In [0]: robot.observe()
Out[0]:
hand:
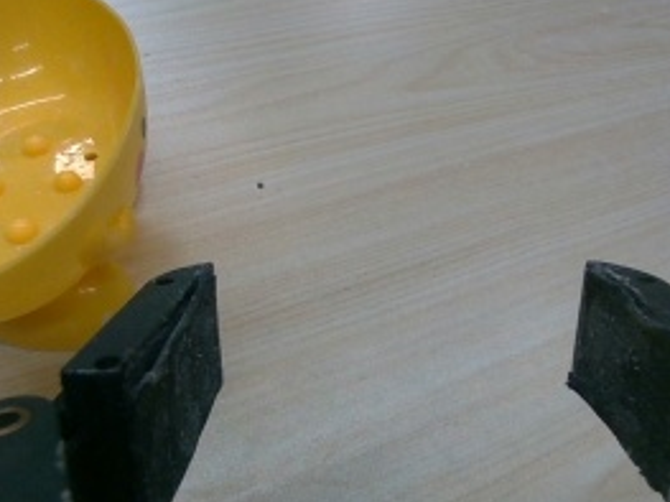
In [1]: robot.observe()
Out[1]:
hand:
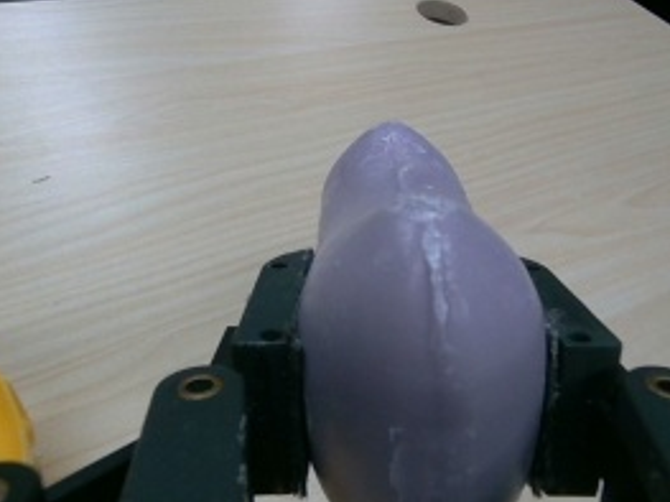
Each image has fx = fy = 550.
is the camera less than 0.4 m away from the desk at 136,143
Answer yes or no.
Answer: Yes.
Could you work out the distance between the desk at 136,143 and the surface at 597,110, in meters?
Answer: 0.349 m.
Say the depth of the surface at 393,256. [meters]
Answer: 0.070 m.
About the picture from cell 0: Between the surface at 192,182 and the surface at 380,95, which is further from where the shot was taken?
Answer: The surface at 380,95.
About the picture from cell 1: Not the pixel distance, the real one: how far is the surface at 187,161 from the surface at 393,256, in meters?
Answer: 0.287 m.
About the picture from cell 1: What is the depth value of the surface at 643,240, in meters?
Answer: 0.343 m.
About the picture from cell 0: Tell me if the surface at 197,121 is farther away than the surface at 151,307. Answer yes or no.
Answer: Yes.
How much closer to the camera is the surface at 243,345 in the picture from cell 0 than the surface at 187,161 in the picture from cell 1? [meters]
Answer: 0.171 m.
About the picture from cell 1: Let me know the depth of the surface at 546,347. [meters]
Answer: 0.077 m.
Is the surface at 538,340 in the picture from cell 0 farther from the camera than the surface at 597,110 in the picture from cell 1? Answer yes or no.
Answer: No.
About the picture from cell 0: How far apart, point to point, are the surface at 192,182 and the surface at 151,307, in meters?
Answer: 0.131 m.
